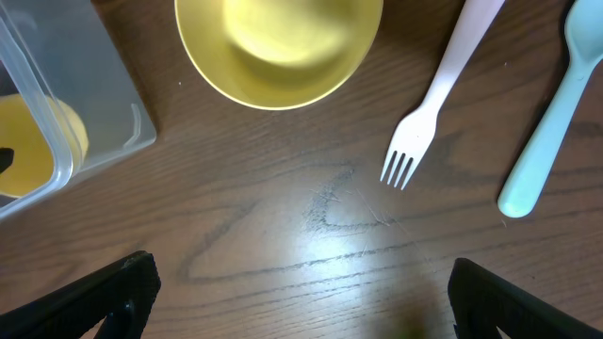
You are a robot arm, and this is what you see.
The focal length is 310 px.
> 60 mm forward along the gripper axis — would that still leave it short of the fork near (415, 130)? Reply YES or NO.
YES
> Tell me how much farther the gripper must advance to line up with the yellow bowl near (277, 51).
160 mm
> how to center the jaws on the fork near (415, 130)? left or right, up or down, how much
81 mm to the right, 7 mm up
